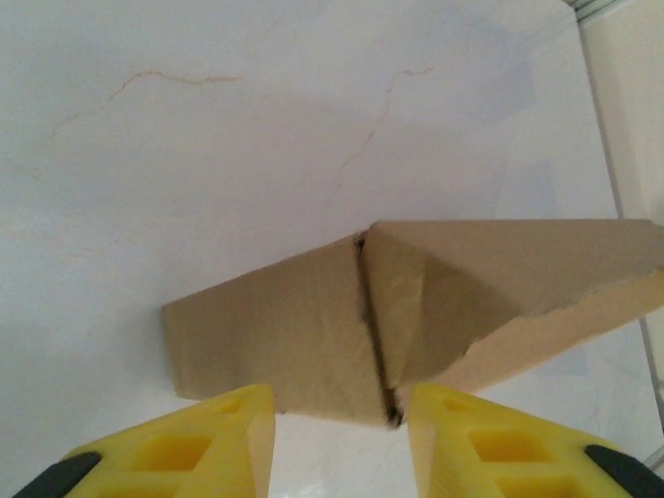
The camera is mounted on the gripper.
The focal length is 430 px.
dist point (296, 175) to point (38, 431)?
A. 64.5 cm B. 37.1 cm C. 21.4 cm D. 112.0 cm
C.
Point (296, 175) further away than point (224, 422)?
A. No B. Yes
B.
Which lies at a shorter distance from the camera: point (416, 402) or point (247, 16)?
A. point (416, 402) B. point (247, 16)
A.
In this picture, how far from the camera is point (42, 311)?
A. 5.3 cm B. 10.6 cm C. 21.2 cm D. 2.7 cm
C.
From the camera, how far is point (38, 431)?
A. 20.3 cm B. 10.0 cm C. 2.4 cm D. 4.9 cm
A.
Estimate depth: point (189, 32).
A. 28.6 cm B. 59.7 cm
A.
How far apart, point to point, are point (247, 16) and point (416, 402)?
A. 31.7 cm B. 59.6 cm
A.
